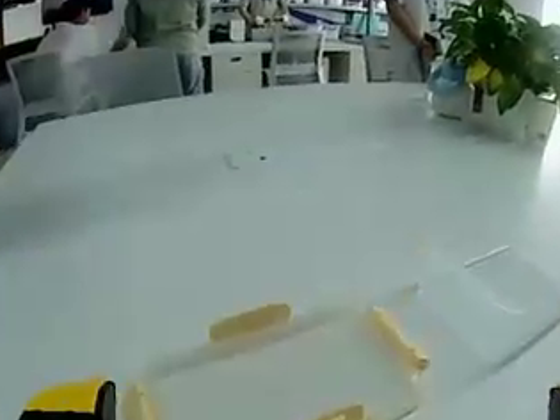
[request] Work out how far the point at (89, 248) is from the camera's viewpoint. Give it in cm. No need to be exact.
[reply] I'd estimate 38 cm.
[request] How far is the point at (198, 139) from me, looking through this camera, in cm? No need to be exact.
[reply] Approximately 71 cm.
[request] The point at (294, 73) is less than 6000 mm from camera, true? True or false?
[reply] True.
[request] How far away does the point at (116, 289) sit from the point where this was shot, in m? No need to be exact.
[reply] The depth is 0.32 m.
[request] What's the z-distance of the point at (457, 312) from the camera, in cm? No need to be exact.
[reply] The depth is 28 cm.
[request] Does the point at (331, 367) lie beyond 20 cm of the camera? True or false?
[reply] True.
